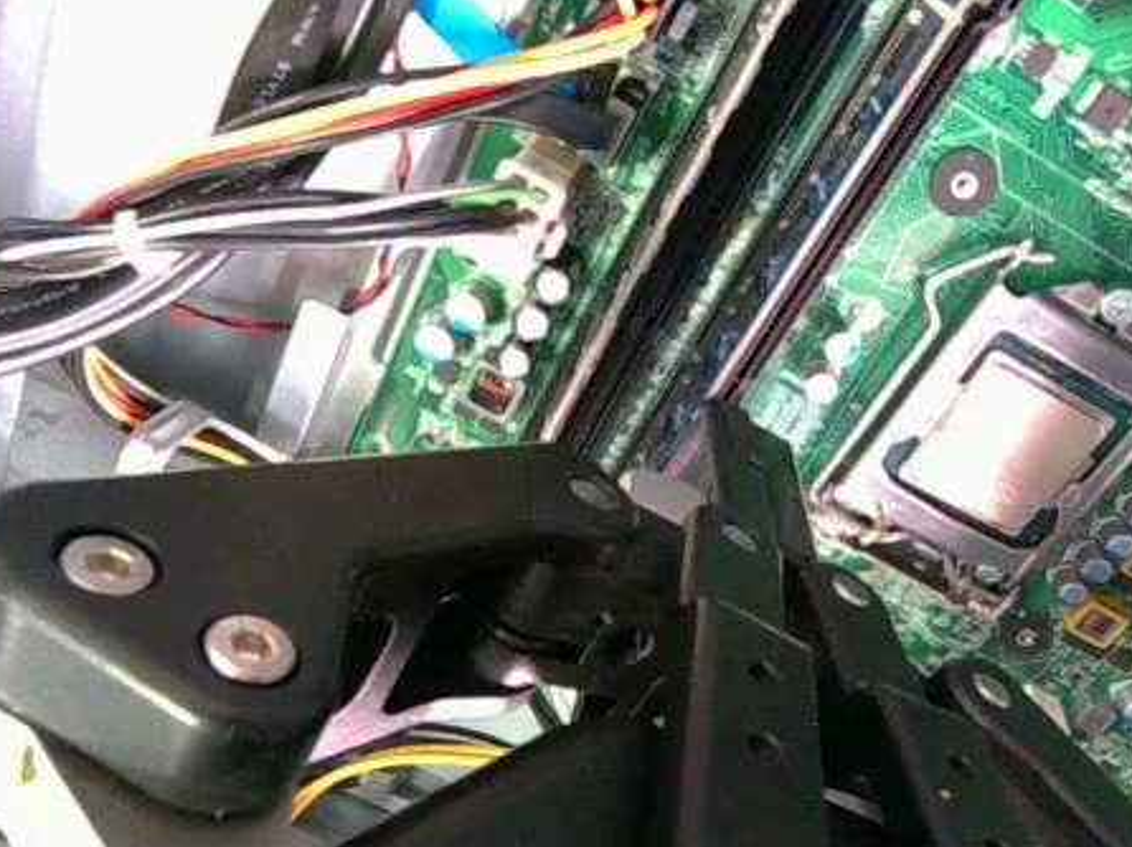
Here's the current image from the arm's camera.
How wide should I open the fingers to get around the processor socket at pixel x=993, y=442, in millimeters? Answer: A gripper closing on the processor socket at pixel x=993, y=442 needs an opening of about 66 mm.
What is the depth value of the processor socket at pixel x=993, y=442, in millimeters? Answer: Looking through the camera, the processor socket at pixel x=993, y=442 is about 202 mm away.
